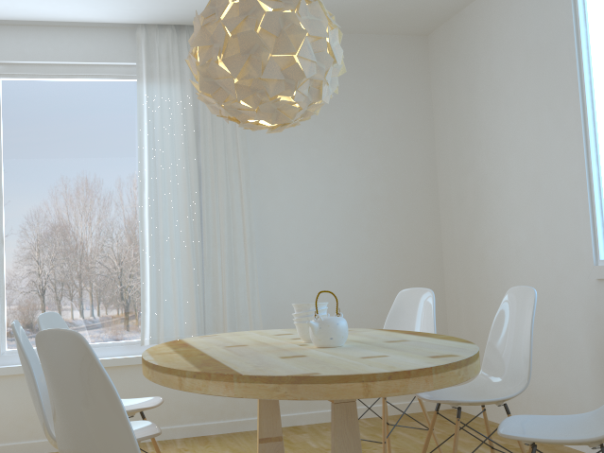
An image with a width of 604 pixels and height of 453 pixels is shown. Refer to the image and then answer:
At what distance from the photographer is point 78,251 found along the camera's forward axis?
5.49 m

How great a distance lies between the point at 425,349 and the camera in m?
2.84

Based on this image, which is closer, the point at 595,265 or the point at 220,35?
the point at 220,35

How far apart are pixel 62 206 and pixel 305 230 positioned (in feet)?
5.28

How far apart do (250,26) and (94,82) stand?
9.05 ft

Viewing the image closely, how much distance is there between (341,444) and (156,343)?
2.88 m

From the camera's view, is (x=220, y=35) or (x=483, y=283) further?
(x=483, y=283)

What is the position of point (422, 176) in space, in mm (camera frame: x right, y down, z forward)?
(875, -362, 6008)

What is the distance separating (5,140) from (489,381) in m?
3.47

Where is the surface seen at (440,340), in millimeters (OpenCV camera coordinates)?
(517, 427, 3132)

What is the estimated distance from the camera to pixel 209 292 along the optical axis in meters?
5.50

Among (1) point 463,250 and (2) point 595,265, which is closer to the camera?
(2) point 595,265

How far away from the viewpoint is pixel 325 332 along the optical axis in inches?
122

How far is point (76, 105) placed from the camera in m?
5.55

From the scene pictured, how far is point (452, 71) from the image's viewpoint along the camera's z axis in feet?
18.7

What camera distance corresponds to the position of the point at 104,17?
5.33m

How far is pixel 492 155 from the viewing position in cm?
519

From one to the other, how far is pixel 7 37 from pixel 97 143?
87 cm

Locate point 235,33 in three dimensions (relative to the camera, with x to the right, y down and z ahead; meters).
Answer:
(-0.25, -0.73, 3.14)

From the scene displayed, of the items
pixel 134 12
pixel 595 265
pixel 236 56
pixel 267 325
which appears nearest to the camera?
pixel 236 56

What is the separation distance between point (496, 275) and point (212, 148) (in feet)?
6.65

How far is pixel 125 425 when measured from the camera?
82.7 inches

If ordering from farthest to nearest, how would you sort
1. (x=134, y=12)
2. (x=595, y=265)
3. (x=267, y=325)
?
(x=267, y=325) > (x=134, y=12) > (x=595, y=265)
